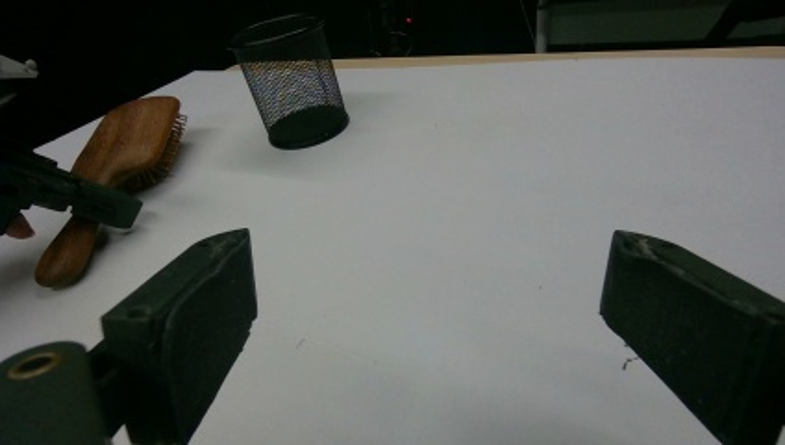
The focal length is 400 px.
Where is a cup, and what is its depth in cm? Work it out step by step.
Location: (278, 49)
Edges: (253, 92), (334, 71)
Size in pixels = √((334 - 253)² + (92 - 71)²) = 84 px
True size ≈ 7.4 cm
Distance = focal length × true size / size in pixels = 400 × 7.4 / 84 = 35.2 cm
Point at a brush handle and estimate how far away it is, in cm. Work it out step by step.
Location: (67, 256)
Edges: (52, 285), (85, 219)
Size in pixels = √((85 - 52)² + (285 - 219)²) = 74 px
True size ≈ 5.1 cm
Distance = focal length × true size / size in pixels = 400 × 5.1 / 74 = 27.6 cm
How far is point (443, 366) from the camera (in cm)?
18.0
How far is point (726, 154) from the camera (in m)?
0.256
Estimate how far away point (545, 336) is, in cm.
18.2
